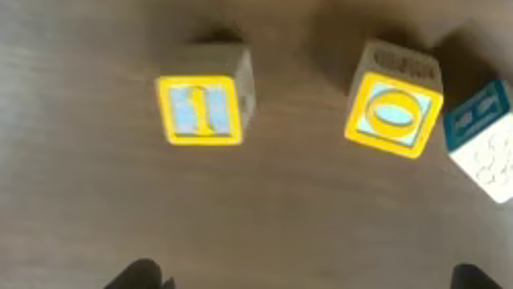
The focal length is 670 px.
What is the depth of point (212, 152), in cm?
30.5
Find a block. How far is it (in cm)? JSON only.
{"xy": [397, 95], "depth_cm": 24.0}
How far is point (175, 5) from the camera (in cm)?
27.7
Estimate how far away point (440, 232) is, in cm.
30.7
